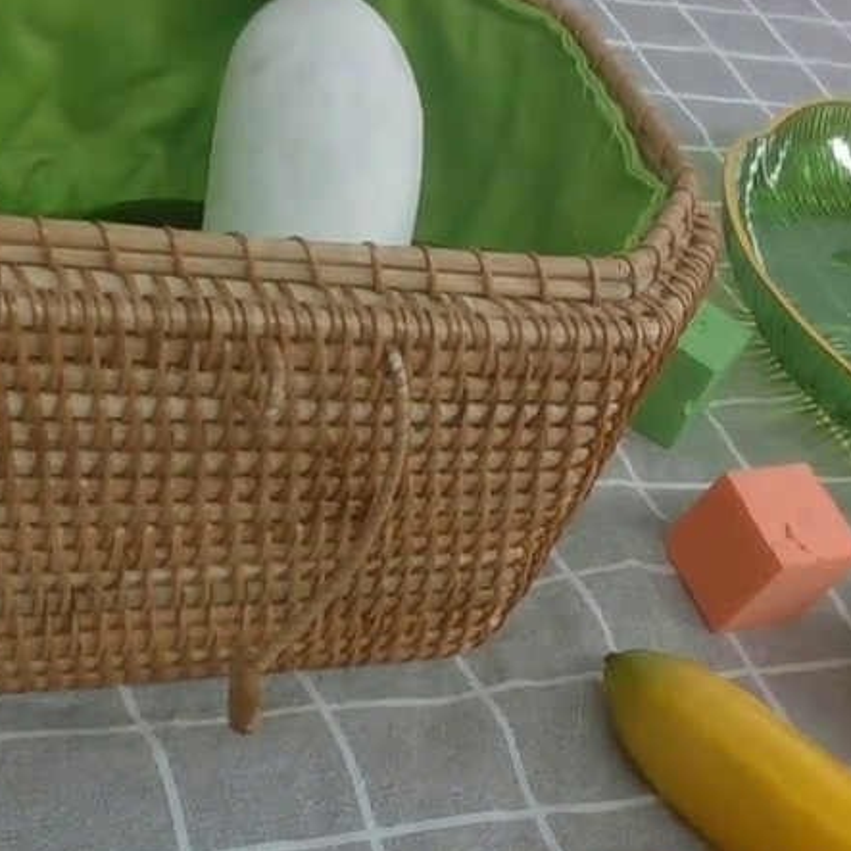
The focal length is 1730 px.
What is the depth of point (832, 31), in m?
0.929
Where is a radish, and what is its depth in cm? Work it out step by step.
Position in the image: (317, 137)
Edge pixels: (225, 72), (416, 85)
Apparent size = √((416 − 225)² + (85 − 72)²) = 191 px
Physical size ≈ 4.7 cm
Depth = focal length × physical size ÷ apparent size = 1730 × 4.7 ÷ 191 = 42.6 cm
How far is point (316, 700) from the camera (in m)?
0.467
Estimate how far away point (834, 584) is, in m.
0.582
